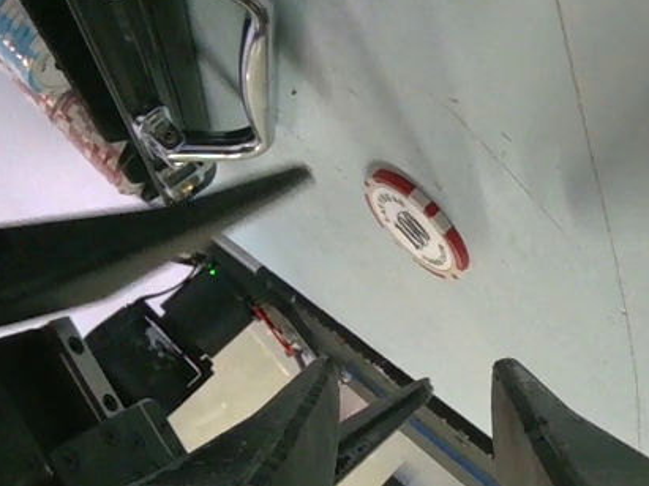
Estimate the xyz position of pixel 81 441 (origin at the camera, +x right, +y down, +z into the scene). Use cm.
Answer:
(-6.2, 5.2, 18.3)

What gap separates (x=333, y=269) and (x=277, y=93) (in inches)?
5.12

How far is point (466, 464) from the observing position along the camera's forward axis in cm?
41.1

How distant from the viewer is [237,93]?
0.248 meters

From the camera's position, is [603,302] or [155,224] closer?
[603,302]

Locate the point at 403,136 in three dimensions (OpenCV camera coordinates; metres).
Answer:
(0.020, -0.026, 0.168)

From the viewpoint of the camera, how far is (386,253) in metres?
0.245

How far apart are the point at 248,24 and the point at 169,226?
0.173ft

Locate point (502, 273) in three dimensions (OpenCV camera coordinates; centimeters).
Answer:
(4.8, 0.8, 17.7)

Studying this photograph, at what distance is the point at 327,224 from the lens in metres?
0.279

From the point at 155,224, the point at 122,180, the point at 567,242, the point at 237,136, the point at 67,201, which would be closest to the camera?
the point at 567,242

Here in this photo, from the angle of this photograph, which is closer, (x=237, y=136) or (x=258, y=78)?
(x=258, y=78)

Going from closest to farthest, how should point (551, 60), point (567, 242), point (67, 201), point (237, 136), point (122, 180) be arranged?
point (551, 60) → point (567, 242) → point (237, 136) → point (122, 180) → point (67, 201)

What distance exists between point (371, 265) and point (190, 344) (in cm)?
32.4

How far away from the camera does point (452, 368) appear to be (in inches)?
11.30

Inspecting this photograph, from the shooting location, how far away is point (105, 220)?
0.556ft

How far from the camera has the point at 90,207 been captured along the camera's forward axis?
0.838 m

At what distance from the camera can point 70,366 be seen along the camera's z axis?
0.684 feet

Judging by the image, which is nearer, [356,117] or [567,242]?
[567,242]

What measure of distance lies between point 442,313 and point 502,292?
0.197 ft

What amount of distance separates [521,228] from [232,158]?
0.415 ft

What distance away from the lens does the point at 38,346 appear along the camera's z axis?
8.19 inches

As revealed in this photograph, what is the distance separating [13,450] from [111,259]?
0.161 feet
